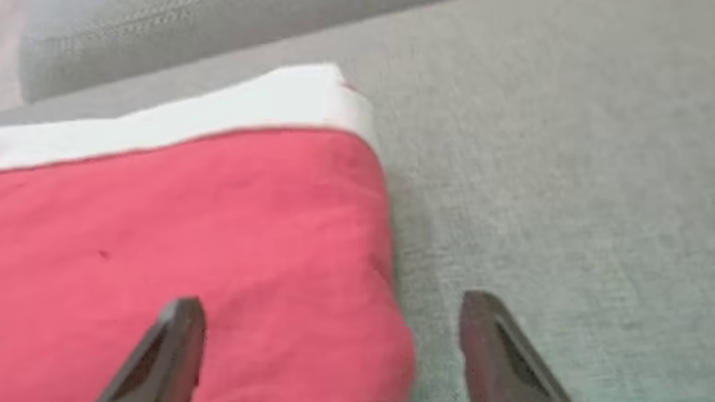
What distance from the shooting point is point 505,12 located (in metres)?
0.259

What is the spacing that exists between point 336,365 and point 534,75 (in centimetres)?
13.9

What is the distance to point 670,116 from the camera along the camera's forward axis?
18.5cm

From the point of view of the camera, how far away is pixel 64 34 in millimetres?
442

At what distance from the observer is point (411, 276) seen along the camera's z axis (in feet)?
0.505

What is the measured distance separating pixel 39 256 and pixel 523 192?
0.397 ft

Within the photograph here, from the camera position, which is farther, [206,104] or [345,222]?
[206,104]

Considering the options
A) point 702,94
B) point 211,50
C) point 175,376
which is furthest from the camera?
point 211,50

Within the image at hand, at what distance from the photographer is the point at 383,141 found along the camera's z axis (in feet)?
0.655

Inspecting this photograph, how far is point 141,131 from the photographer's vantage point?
0.539 feet

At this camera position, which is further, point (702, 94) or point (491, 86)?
point (491, 86)

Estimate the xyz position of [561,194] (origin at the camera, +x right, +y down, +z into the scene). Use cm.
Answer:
(5.2, -0.1, 16.7)

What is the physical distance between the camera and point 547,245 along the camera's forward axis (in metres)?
0.154

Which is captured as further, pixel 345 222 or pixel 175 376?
pixel 345 222

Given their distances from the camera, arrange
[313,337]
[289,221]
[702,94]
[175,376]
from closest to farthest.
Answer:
[175,376], [313,337], [289,221], [702,94]

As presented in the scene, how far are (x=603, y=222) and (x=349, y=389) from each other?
83 mm

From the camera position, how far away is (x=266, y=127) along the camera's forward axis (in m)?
0.156

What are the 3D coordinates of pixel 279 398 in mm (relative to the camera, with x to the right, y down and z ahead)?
(-14, 35, 109)

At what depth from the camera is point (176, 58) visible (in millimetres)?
436

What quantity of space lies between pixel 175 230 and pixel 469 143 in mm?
92

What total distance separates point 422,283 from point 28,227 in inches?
3.76

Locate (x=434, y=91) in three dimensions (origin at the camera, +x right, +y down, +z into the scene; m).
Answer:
(0.025, -0.036, 0.217)

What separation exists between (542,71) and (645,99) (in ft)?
0.116
